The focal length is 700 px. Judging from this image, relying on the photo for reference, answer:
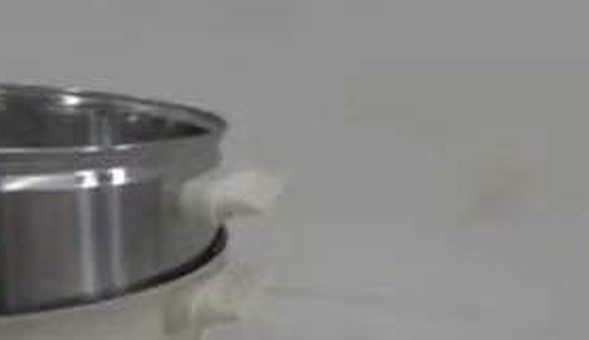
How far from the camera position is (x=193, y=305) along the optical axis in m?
0.38

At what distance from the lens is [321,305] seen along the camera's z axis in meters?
0.73

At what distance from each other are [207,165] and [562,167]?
0.42 metres

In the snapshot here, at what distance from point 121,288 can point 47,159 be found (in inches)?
2.87

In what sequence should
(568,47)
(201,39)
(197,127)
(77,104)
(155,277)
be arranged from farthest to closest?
(201,39) > (568,47) > (77,104) > (197,127) > (155,277)

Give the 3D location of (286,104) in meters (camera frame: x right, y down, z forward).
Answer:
(-0.007, -0.065, 0.733)

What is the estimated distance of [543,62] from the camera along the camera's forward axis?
2.214 feet

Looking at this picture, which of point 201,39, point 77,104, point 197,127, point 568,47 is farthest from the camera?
point 201,39

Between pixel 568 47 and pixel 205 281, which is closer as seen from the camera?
pixel 205 281

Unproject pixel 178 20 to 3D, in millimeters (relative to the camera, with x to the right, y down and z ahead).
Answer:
(-117, -151, 750)

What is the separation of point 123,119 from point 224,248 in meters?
0.17

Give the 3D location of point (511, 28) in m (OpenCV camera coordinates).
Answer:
(0.210, -0.135, 0.675)

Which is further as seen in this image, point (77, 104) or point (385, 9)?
point (385, 9)

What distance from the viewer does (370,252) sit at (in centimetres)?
73.4

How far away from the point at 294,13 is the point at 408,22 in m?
0.11

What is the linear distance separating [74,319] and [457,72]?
0.48 metres

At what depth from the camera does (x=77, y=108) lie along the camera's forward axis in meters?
0.57

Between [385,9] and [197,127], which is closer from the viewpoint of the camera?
[197,127]

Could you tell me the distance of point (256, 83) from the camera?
29.04 inches

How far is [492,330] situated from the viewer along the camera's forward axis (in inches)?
27.44

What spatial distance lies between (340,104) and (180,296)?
382 mm

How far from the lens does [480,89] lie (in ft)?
2.26

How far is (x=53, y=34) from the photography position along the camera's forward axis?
781 millimetres
